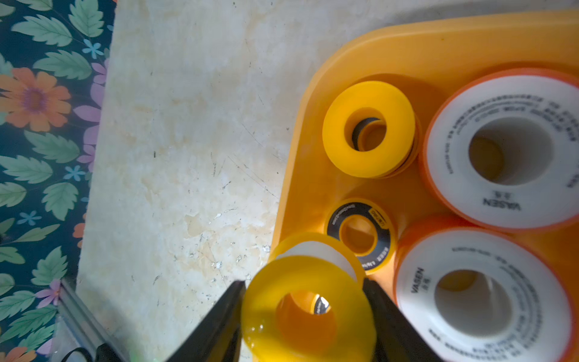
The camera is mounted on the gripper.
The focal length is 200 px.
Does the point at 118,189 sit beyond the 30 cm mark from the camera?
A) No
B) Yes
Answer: B
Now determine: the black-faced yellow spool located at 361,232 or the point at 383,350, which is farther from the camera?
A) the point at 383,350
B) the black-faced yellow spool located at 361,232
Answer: B
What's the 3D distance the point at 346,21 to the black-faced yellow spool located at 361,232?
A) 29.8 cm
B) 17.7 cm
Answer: B
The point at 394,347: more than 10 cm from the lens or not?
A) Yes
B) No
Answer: B
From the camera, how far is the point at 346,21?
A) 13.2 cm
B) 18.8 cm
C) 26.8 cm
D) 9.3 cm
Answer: B
